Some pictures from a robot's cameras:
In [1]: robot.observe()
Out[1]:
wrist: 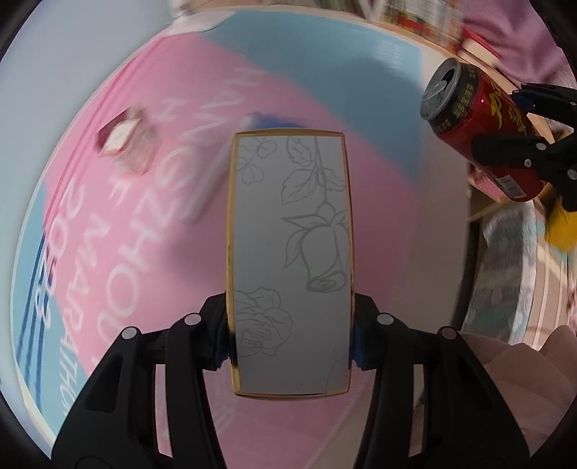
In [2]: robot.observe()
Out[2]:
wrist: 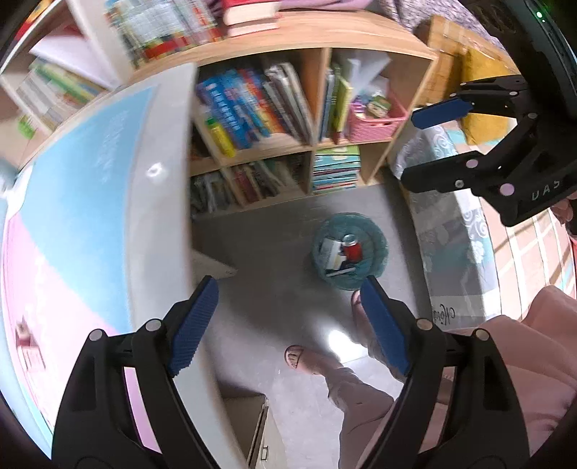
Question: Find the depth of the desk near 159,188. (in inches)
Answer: 7.7

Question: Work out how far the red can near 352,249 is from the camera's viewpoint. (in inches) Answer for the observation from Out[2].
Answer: 31.5

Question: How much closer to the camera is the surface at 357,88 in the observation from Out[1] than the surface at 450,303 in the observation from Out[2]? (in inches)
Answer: 14.4

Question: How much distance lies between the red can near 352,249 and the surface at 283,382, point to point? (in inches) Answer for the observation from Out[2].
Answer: 24.5

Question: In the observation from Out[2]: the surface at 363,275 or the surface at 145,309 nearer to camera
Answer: surface at 145,309

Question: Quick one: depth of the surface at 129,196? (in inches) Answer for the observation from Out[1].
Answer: 7.9

